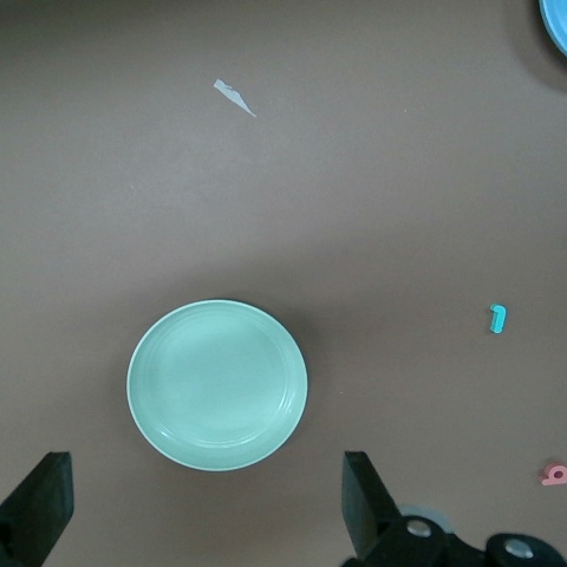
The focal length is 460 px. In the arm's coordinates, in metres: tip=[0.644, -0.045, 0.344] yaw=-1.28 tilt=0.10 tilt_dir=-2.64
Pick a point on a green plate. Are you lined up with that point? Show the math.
Green plate: at (219, 385)
Going straight down, the gripper lands at: (221, 285)
Gap right in the picture ≈ -0.006 m
Gap up in the picture ≈ -0.115 m
Picture right, in the arm's axes = (cos(yaw), sin(yaw)) = (cos(-1.28), sin(-1.28)) = (0.287, -0.958)
Picture up, in the arm's axes = (-sin(yaw), cos(yaw)) = (0.958, 0.287)
Move = gap right × picture right + gap up × picture up = -0.006 × (0.287, -0.958) + (-0.115) × (0.958, 0.287) = (-0.112, -0.027) m
New position = tip + move = (0.644, -0.045) + (-0.112, -0.027) = (0.532, -0.072) m
Distance to move = √((-0.112)² + (-0.027)²) = 0.115 m
Lined up (within 0.02 m)? 0.115 ≥ 0.02, so no
